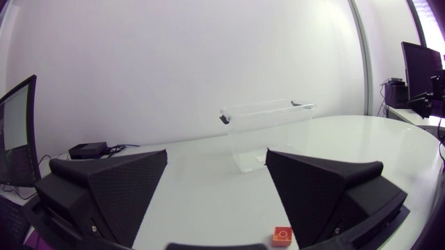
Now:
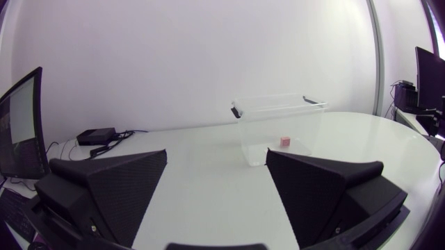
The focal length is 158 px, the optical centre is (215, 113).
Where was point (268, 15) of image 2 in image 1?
[254, 26]
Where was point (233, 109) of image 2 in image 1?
[221, 117]
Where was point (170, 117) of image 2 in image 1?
[161, 131]
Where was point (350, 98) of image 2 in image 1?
[339, 102]
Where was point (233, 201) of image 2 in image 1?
[227, 207]
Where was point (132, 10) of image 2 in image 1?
[122, 25]
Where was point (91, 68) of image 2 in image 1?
[82, 82]
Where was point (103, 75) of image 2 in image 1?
[95, 89]
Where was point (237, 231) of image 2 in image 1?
[232, 237]
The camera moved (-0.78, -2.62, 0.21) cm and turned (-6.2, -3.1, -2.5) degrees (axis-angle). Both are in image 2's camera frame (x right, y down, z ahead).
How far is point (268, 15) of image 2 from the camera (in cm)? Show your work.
Match in image 1: (254, 26)
Lens distortion: too large to triangulate
Estimated depth ≈ 66.6 cm
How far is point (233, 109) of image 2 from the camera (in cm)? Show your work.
Match in image 1: (221, 117)
Lens distortion: small
Without the rotation = (221, 117) rotated by (6.2, 3.1, 2.5) degrees = (230, 100)
Shift in y = 100 - 109 = -9 px, too small to triangulate
Estimated depth ≈ 47.1 cm
